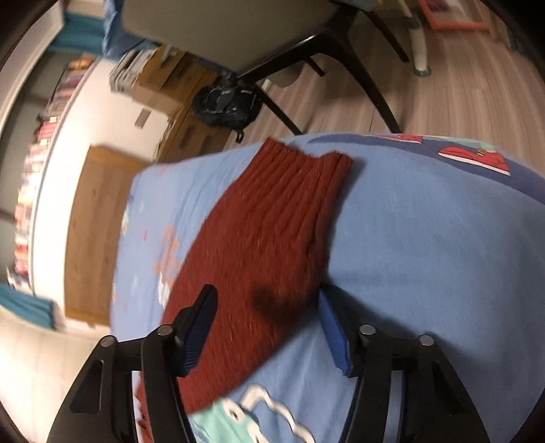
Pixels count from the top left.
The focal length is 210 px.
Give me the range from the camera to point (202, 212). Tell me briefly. 26.2 centimetres.
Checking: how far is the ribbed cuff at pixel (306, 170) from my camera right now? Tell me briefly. Close to 14.8 centimetres.
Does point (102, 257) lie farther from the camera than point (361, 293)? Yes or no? Yes
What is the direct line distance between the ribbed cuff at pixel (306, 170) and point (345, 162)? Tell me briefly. Straight line: 3.1 centimetres.
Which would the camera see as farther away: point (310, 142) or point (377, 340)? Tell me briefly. Farther: point (310, 142)
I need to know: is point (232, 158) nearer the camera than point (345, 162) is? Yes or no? No
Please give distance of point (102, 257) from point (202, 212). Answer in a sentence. The distance is about 171.4 centimetres.
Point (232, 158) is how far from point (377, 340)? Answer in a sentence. I'd say 26.7 centimetres.
